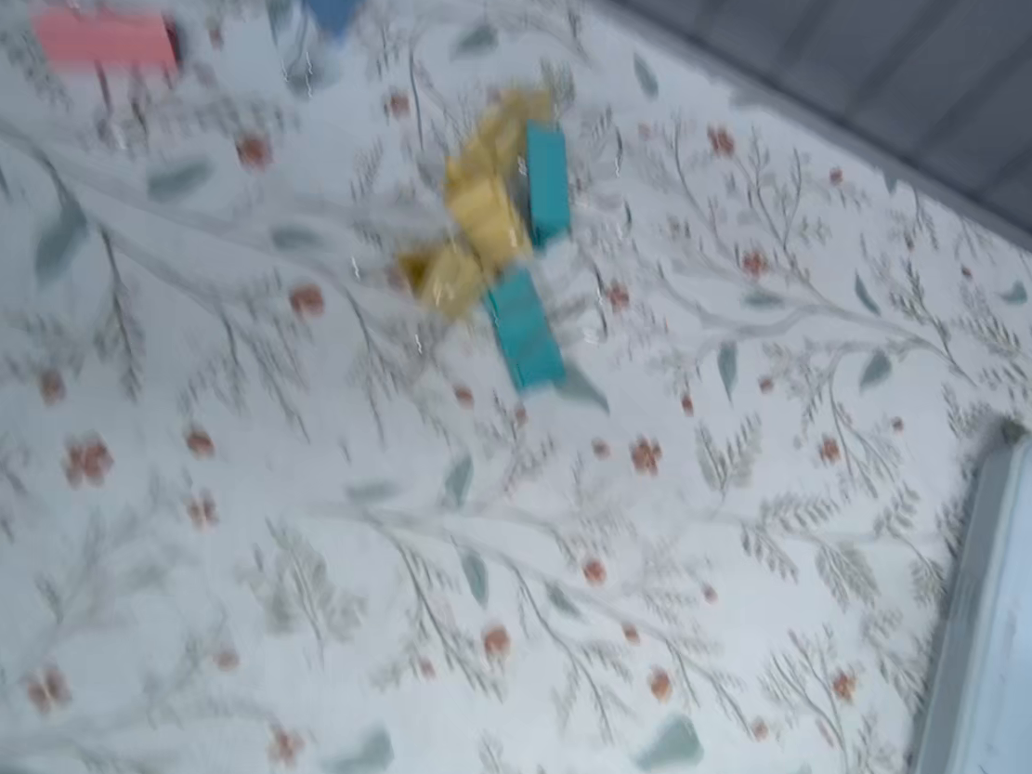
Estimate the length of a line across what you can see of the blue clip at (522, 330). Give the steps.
Physical size ≈ 5.0 cm
Opposite edges: (501, 277), (543, 383)
Size in pixels = √((543 - 501)² + (383 - 277)²) = 114 px
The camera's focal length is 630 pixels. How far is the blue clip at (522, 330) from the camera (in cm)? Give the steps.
Depth = focal length · physical size / size in pixels = 630 · 5.0 / 114 = 27.6 cm
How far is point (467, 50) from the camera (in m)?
0.335
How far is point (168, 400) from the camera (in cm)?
25.2
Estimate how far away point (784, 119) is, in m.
0.390
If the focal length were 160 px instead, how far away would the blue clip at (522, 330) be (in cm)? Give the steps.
Depth = focal length · physical size / size in pixels = 160 · 5.0 / 114 = 7.0 cm
